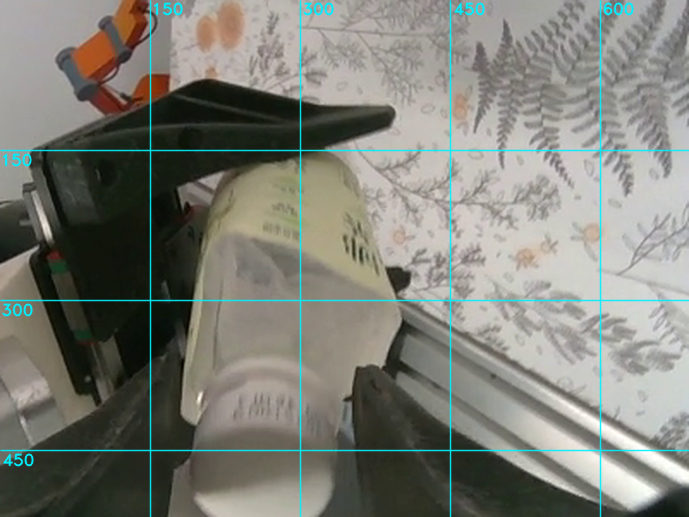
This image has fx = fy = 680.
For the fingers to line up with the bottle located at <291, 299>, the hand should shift 0.6cm to the right.
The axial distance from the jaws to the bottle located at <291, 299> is 2.1cm.
